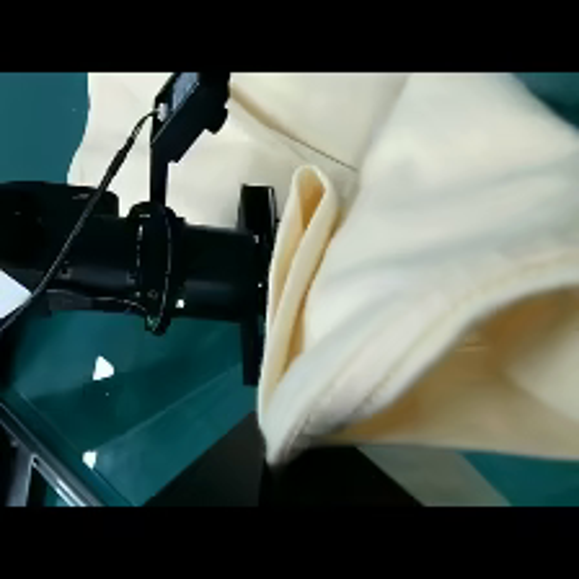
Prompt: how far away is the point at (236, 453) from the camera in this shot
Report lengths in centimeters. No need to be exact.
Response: 13 centimeters.

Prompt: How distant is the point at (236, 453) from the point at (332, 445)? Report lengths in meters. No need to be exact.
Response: roughly 0.02 meters

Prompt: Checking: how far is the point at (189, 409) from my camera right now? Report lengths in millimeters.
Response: Close to 548 millimeters.

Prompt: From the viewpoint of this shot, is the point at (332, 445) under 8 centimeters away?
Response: No

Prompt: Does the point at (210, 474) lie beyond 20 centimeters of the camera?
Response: No

